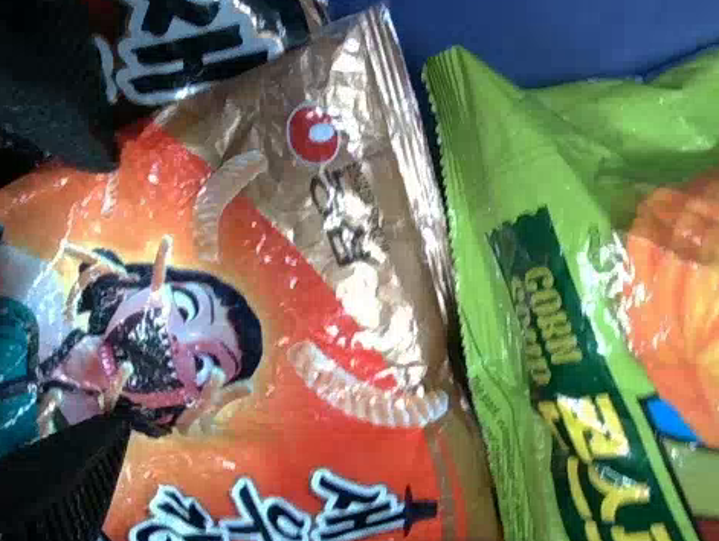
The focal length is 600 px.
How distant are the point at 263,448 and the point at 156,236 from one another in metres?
0.062

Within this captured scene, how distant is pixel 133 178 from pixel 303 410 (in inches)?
2.91

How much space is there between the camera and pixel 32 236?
160 mm

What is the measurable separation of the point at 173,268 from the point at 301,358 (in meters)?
0.041

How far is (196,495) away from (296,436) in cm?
3.5

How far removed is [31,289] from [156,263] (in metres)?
0.036

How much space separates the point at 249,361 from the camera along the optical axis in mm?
156

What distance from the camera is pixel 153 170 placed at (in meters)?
0.154

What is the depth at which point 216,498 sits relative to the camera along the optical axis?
164 mm

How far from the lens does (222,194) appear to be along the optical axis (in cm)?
15.2

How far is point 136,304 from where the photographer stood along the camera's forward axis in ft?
0.512

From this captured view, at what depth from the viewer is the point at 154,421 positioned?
16.0 cm

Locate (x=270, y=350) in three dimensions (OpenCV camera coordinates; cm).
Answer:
(-2.3, 2.1, 15.5)

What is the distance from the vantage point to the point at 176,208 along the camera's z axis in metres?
0.154

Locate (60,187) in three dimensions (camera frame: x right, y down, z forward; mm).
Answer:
(-79, -22, 159)

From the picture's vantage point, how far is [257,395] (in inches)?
6.14

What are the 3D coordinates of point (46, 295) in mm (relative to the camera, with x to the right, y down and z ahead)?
(-83, 7, 160)
